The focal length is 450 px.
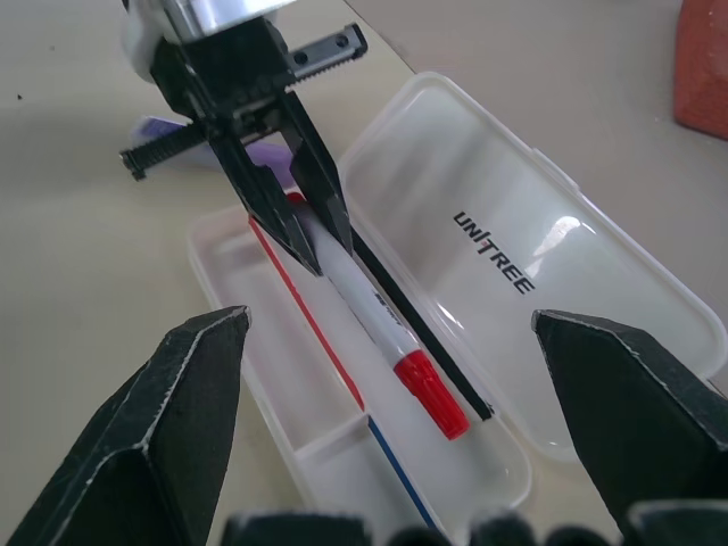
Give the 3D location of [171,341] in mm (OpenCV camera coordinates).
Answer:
(-31, 11, 74)

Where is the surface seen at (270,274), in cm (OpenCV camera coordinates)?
(-4.9, 0.1, 24.7)

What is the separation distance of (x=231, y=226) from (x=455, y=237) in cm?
12.8

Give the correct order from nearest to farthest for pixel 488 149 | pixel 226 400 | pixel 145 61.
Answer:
pixel 226 400 < pixel 145 61 < pixel 488 149

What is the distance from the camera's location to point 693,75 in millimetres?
352

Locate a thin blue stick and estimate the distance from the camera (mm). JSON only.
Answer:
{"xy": [400, 470], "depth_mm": 191}

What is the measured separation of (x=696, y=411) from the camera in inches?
2.40

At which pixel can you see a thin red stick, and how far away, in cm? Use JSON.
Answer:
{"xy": [303, 307], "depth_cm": 23.6}

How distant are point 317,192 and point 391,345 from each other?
7.2cm

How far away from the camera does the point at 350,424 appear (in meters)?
0.204

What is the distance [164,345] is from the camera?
0.074 m

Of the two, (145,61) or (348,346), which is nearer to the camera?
(145,61)

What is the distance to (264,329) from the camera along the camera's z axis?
0.228m

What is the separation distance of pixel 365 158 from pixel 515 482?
190mm

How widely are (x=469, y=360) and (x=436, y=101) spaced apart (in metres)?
0.137

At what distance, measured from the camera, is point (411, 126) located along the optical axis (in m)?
0.252

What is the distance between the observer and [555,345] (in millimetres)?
95

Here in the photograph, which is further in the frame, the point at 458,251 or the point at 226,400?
the point at 458,251

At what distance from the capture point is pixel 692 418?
0.060 m
